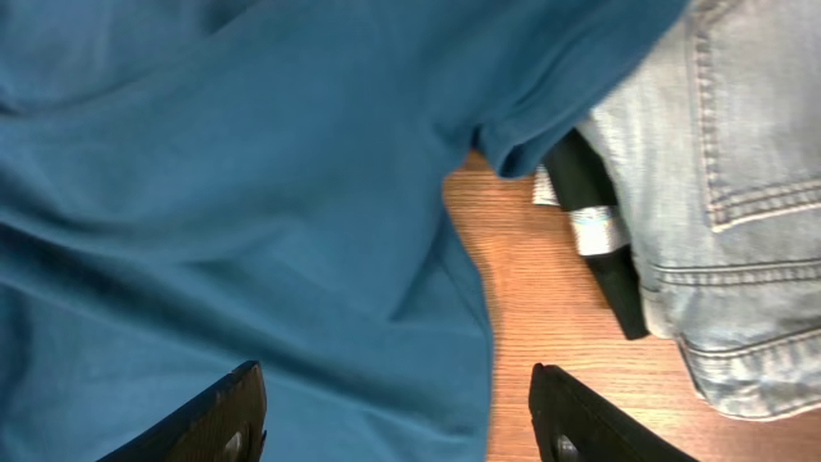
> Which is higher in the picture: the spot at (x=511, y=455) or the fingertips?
The fingertips.
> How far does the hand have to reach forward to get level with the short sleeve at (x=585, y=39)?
About 13.7 centimeters.
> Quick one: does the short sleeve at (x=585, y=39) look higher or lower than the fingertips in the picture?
Higher.
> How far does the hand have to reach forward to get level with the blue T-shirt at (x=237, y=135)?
About 18.9 centimeters.
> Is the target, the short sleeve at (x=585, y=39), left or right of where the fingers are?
Right.
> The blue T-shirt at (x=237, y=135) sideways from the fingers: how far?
10.7 centimeters left.
